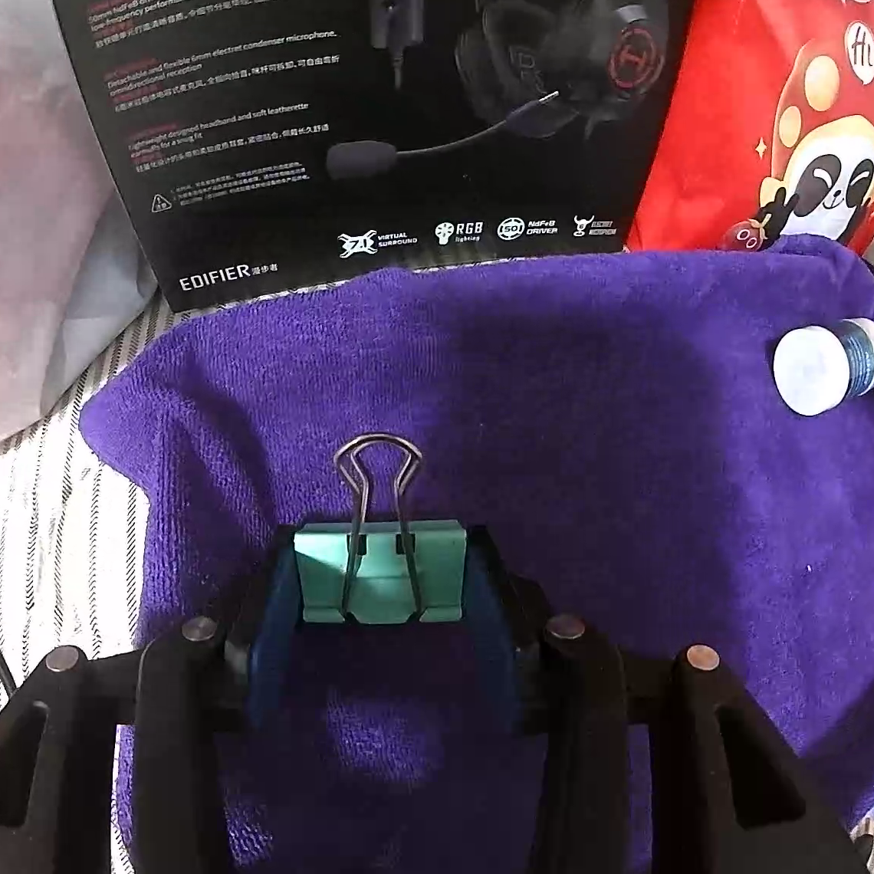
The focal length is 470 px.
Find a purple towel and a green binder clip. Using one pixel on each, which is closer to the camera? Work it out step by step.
Purple towel: pixel (595, 410), depth ≈ 14.4 cm
Green binder clip: pixel (369, 573), depth ≈ 10.8 cm
Depths: 10.8 < 14.4
Closer to the camera: green binder clip
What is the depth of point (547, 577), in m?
0.119
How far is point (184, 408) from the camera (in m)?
0.115
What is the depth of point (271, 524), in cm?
11.9
